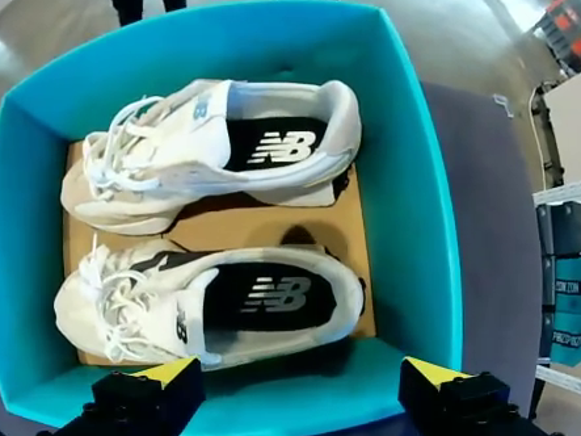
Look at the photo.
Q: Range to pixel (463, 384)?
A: 6.4cm
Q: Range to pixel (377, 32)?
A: 18.3cm
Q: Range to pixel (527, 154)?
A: 33.7cm
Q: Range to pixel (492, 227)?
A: 30.2cm
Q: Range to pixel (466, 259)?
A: 29.1cm
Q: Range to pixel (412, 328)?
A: 18.8cm
